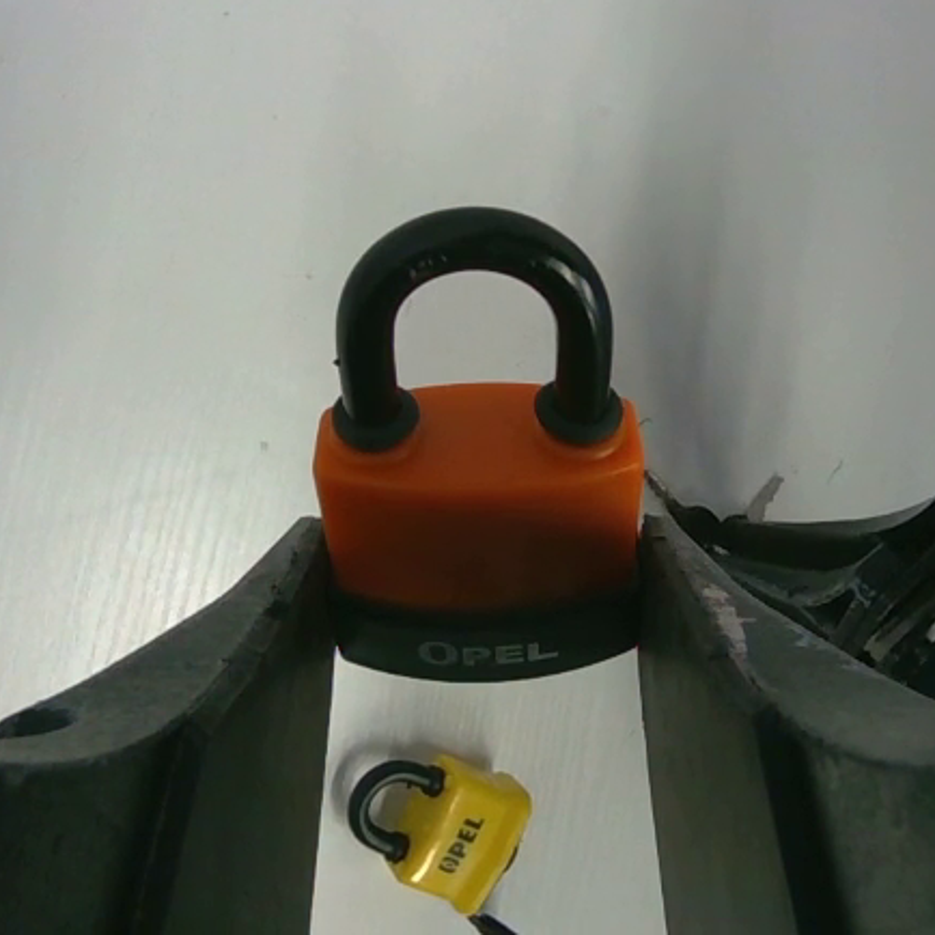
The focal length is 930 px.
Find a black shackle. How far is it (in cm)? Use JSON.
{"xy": [459, 240], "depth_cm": 10.4}
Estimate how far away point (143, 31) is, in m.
0.277
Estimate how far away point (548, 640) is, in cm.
13.0
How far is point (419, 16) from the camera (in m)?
0.328
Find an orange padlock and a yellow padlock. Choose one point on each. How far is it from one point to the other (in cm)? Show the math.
Orange padlock: pixel (479, 472), depth ≈ 12.1 cm
Yellow padlock: pixel (447, 847), depth ≈ 32.9 cm
Offset across the image ≈ 14.6 cm
Depth offset = 32.9 − 12.1 = 20.8 cm
Total distance = √(offset across the image² + depth offset²) = √(14.6² + 20.8²) = 25.4 cm
